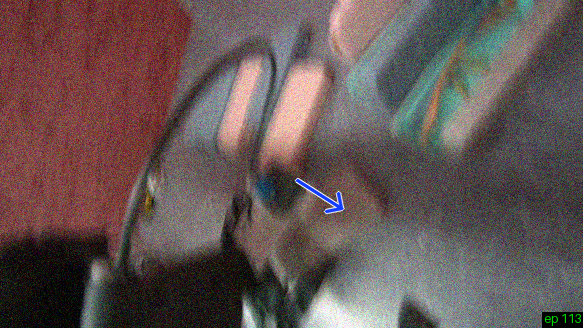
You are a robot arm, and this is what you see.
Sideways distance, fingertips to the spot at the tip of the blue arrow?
right 58 mm
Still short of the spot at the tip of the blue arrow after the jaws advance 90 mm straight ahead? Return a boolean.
true
